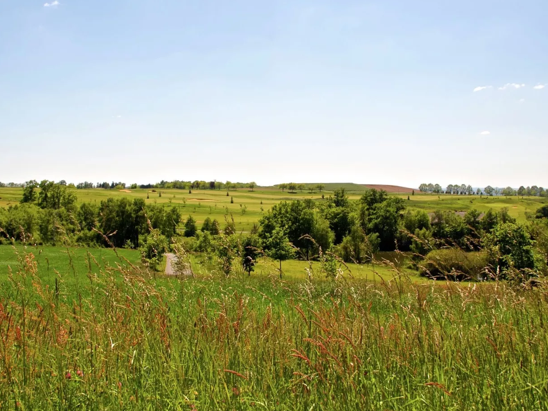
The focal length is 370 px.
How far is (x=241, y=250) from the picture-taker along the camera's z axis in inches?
291

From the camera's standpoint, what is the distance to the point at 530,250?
37.9 m

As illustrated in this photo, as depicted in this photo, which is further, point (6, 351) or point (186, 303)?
point (186, 303)

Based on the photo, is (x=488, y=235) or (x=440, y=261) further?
(x=488, y=235)

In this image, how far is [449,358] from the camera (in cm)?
304

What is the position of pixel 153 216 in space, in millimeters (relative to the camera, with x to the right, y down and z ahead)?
(-23340, 2139, 71056)

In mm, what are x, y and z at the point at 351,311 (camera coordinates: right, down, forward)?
(1028, 1415, 4903)

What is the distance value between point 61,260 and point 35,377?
141ft

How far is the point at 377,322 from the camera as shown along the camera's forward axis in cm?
341

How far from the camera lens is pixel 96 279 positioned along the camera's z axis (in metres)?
4.78

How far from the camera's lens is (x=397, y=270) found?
472 centimetres

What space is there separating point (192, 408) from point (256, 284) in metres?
9.35

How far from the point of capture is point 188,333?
3.42m

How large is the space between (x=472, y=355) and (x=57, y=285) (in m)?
4.58

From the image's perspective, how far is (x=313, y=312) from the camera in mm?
3224

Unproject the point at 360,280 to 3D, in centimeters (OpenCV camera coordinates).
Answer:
(123, 108, 529)

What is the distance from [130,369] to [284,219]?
51994mm

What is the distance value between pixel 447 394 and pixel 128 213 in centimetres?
8305

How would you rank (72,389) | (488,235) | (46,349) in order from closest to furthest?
(72,389) < (46,349) < (488,235)

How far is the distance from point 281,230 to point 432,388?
39.6m

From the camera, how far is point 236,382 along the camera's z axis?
9.12ft

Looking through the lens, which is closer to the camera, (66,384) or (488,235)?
(66,384)

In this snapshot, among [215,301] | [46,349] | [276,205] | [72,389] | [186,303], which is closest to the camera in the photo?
[72,389]
